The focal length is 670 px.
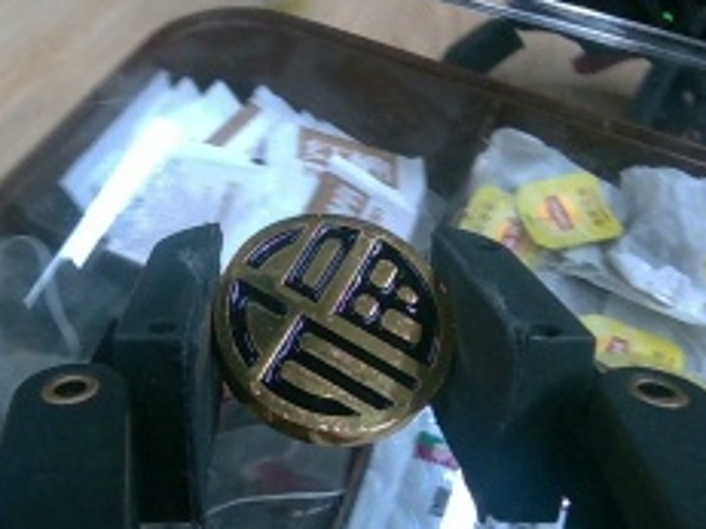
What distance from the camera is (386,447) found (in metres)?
0.178

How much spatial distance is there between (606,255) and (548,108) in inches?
2.33

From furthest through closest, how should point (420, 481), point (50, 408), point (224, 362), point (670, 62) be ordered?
point (670, 62), point (420, 481), point (224, 362), point (50, 408)

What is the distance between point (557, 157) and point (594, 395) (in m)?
0.194

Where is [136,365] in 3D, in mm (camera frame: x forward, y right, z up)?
(71, -24, -11)

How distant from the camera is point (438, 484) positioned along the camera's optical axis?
0.560 ft

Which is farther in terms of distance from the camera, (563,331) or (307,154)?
(307,154)

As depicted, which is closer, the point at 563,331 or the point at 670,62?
the point at 563,331

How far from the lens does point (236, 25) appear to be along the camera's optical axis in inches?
10.14

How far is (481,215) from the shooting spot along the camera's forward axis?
0.242 metres

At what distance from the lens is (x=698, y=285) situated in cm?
22.6

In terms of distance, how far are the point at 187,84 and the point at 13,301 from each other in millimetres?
122

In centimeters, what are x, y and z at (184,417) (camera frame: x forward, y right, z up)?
(7.3, -1.9, -1.7)

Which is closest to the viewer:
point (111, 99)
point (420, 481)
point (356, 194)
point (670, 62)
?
point (420, 481)

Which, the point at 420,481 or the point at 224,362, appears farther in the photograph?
the point at 420,481

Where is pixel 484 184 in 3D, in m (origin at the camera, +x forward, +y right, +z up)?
(0.244, 0.045, 0.028)

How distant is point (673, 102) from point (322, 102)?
0.450 ft

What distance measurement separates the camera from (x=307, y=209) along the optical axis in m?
0.238

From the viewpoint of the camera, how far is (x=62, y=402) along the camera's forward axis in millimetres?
66

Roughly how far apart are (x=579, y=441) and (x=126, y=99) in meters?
0.206

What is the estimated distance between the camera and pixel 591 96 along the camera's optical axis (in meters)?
0.368

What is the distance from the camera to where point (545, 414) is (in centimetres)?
7.8

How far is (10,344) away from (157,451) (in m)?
0.121
